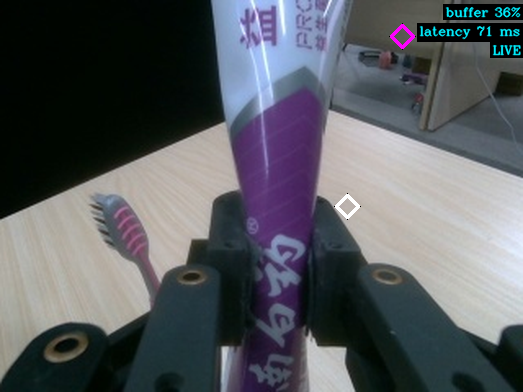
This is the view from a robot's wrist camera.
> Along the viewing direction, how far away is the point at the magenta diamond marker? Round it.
1.6 meters
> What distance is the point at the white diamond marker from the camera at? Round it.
0.4 meters
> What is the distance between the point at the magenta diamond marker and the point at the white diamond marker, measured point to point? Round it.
1.5 meters
